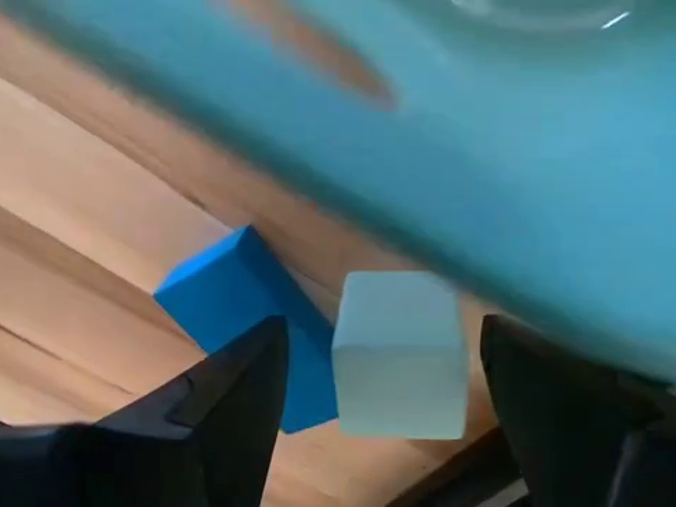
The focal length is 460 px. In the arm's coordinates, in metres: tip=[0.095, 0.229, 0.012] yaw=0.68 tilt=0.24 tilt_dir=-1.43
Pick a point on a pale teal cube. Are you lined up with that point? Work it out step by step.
Pale teal cube: at (399, 351)
Spot straight below the gripper: (393, 332)
Gap right in the image: about 0.001 m
Gap up in the image: about 0.002 m
Image right, in the arm's axes = (cos(yaw), sin(yaw)) = (cos(0.68), sin(0.68)) = (0.778, 0.629)
Image up, in the arm's axes = (-sin(yaw), cos(yaw)) = (-0.629, 0.778)
Move = gap right * image right + gap up * image up = 0.001 * (0.778, 0.629) + 0.002 * (-0.629, 0.778) = (0.000, 0.002) m
New position = tip + move = (0.095, 0.229) + (0.000, 0.002) = (0.095, 0.231) m
Distance to move = sqrt(0.000^2 + 0.002^2) = 0.002 m
Lined up (within 0.02 m)? 0.002 < 0.02, so yes
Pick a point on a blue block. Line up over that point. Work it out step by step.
Blue block: at (234, 295)
Spot straight below the gripper: (393, 332)
Gap right in the image: about -0.041 m
Gap up in the image: about 0.002 m
Image right, in the arm's axes = (cos(yaw), sin(yaw)) = (cos(0.68), sin(0.68)) = (0.778, 0.629)
Image up, in the arm's axes = (-sin(yaw), cos(yaw)) = (-0.629, 0.778)
Move = gap right * image right + gap up * image up = -0.041 * (0.778, 0.629) + 0.002 * (-0.629, 0.778) = (-0.033, -0.024) m
New position = tip + move = (0.095, 0.229) + (-0.033, -0.024) = (0.062, 0.205) m
Distance to move = sqrt((-0.033)^2 + (-0.024)^2) = 0.041 m
Lined up to begin with (within 0.02 m)? 0.041 >= 0.02, so no
